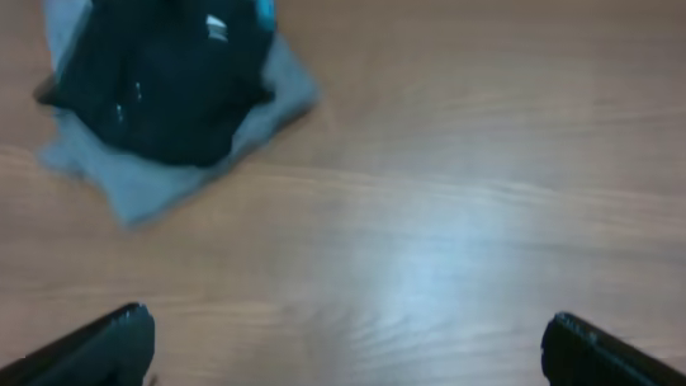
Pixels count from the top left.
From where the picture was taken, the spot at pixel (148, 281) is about 19 inches away.
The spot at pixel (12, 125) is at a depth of 21 inches.
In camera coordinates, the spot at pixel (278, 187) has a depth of 20 inches.
